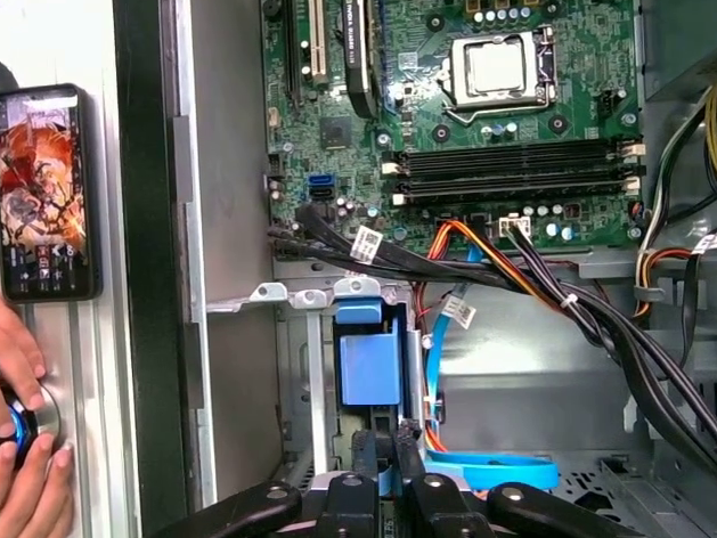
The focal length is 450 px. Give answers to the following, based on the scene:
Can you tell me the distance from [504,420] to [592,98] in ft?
0.73

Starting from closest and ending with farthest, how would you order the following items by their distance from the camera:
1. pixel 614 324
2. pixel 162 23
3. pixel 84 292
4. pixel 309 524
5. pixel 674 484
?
pixel 309 524
pixel 162 23
pixel 614 324
pixel 674 484
pixel 84 292

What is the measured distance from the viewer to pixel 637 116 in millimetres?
286

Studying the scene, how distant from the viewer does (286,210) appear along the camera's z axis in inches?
12.37

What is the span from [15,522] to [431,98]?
423mm

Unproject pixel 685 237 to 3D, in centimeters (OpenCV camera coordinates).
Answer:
(21.1, -2.0, 28.8)

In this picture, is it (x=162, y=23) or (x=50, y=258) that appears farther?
(x=50, y=258)

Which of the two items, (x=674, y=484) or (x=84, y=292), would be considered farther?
(x=84, y=292)

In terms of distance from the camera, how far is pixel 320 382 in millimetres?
173

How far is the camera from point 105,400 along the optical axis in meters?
0.36

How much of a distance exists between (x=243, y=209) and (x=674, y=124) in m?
0.28

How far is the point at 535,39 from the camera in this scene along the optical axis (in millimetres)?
293

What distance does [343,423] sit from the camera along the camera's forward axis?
0.17m

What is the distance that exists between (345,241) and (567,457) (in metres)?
0.22

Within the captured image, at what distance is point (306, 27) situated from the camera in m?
0.31

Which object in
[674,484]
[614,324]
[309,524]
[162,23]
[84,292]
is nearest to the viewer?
[309,524]

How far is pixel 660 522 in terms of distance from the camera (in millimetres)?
230

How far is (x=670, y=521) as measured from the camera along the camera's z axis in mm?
235

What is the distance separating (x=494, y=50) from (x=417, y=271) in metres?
0.16

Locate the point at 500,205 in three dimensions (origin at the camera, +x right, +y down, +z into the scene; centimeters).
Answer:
(9.2, -4.1, 29.1)

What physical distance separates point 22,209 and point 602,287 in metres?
0.43

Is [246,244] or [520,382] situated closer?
[246,244]

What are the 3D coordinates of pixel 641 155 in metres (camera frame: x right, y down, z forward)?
(0.171, -0.068, 0.270)
